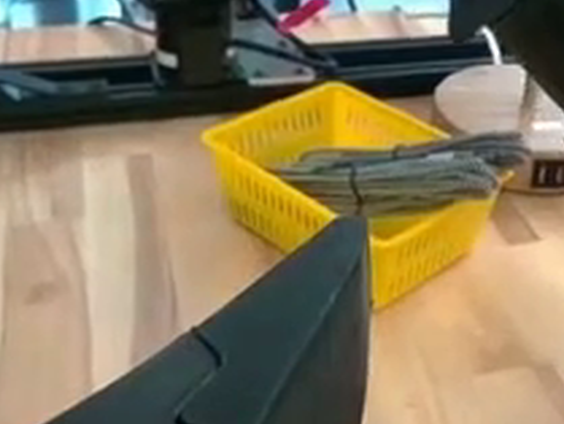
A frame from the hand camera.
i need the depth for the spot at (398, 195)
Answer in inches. I'd say 19.2 in.
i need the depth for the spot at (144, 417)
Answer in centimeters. Looks like 6.5 cm.
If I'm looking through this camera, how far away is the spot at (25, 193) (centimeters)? Roughly 58.4 cm from the viewpoint.
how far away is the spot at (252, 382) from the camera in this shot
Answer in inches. That's 2.7 in.
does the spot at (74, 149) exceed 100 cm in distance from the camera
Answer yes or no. No
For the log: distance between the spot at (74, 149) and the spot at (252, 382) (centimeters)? It comes to 57.8 cm.
